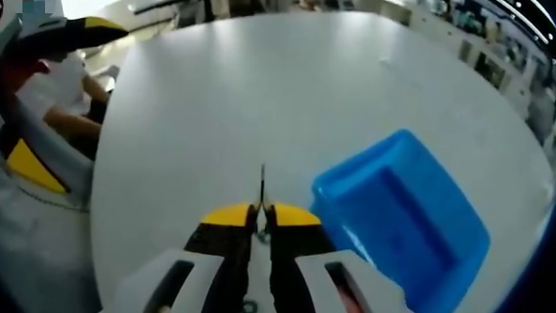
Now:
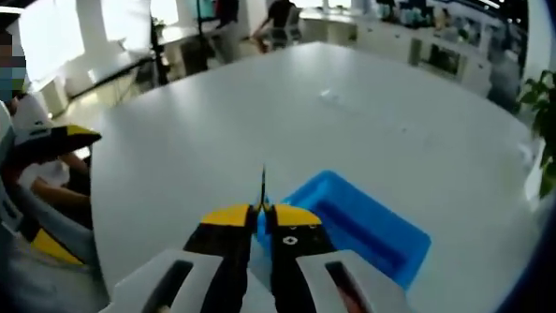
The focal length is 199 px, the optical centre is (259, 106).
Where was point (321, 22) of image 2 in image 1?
[376, 0]
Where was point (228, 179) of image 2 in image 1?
[275, 121]
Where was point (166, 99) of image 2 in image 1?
[207, 38]
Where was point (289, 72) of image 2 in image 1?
[347, 31]
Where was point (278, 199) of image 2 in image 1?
[333, 155]
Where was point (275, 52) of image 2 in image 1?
[329, 13]
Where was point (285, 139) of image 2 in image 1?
[344, 91]
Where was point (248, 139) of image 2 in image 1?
[302, 82]
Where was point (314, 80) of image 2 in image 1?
[372, 44]
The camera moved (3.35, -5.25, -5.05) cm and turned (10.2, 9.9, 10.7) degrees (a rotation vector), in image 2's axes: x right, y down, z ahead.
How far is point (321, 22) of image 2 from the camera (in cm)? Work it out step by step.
Match in image 1: (376, 0)
Lens distortion: too large to triangulate
Depth by eye: about 297.7 cm
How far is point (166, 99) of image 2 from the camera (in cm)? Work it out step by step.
Match in image 1: (207, 38)
Lens distortion: too large to triangulate
Depth by eye: about 57.2 cm
